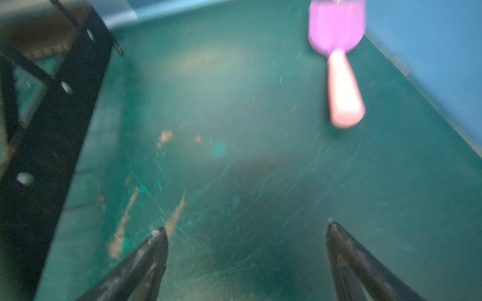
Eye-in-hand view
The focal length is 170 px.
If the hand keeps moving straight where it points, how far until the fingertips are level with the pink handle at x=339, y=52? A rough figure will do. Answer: About 0.16 m.
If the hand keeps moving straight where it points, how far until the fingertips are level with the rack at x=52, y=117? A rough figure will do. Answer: About 0.08 m.
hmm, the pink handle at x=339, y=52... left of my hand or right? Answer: Confirmed: right.
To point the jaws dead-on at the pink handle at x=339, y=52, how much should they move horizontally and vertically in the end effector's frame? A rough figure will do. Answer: The gripper should go 0.12 m to the right and 0.08 m up.
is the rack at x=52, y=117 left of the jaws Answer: Yes.
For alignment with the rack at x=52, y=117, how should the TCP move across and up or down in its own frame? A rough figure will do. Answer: The in-plane displacement from the gripper axis to the rack at x=52, y=117 amounts to 0.17 m to the left and 0.03 m up.
